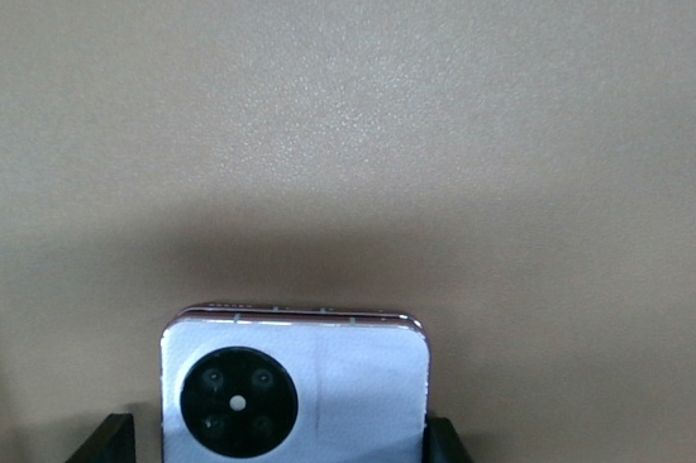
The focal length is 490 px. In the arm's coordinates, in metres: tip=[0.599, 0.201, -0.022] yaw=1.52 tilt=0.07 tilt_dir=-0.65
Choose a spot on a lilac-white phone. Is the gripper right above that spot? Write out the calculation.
Lilac-white phone: pixel (292, 421)
Where the gripper would land: (280, 427)
Error right in the picture ~ 0.007 m
Error up in the picture ~ 0.017 m
Picture right, in the arm's axes = (cos(yaw), sin(yaw)) = (cos(1.52), sin(1.52)) = (0.051, 0.999)
Picture up, in the arm's axes = (-sin(yaw), cos(yaw)) = (-0.999, 0.051)
Move = error right * picture right + error up * picture up = 0.007 * (0.051, 0.999) + 0.017 * (-0.999, 0.051) = (-0.017, 0.008) m
Goal = tip + move = (0.599, 0.201) + (-0.017, 0.008) = (0.582, 0.209) m
Distance to move = sqrt((-0.017)**2 + 0.008**2) = 0.019 m
Lined up (within 0.02 m)? 0.019 < 0.02, so yes
